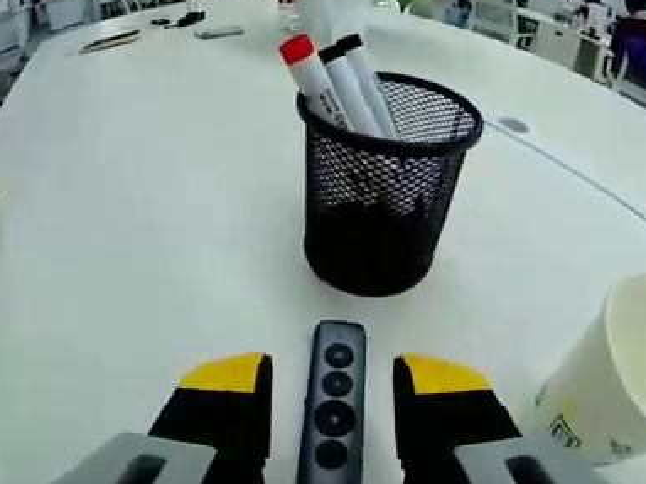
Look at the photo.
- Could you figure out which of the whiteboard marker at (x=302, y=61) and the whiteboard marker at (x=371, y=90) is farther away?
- the whiteboard marker at (x=371, y=90)
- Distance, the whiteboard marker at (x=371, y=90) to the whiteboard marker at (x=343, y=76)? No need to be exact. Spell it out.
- two centimetres
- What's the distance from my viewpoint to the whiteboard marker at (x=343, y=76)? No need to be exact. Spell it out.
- seventeen centimetres
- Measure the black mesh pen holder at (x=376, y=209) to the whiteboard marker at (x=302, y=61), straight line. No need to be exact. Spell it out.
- seven centimetres
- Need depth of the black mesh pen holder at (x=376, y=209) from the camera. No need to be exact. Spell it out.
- fifteen centimetres
